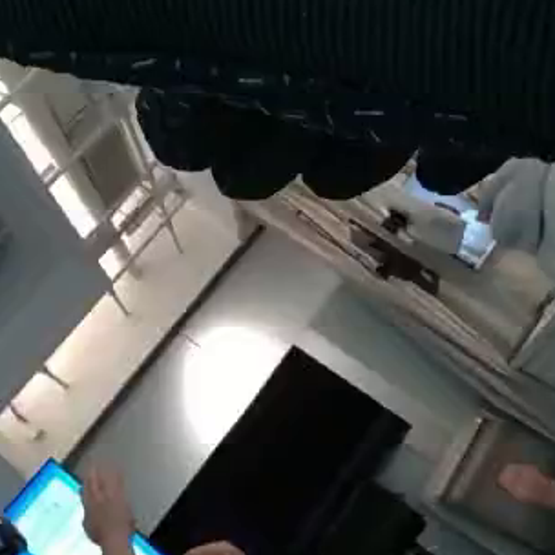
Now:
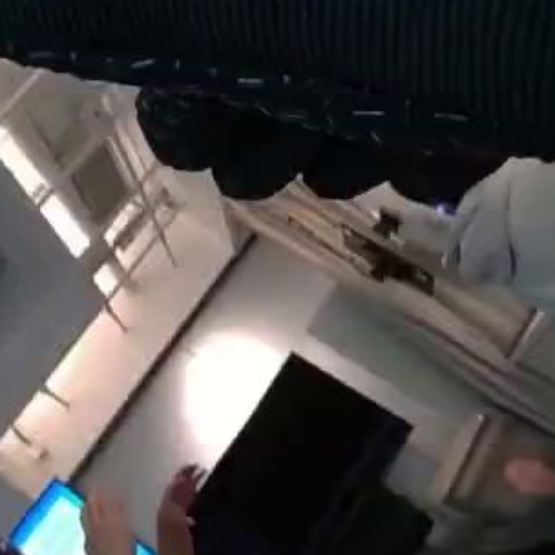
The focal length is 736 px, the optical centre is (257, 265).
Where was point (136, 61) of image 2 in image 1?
on the gripper
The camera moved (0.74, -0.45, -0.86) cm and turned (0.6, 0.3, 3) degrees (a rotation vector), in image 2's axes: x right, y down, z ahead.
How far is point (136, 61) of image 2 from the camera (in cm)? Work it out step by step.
Same point in image 1: it moves with the camera, so can't triangulate
Depth ≈ 7.6 cm
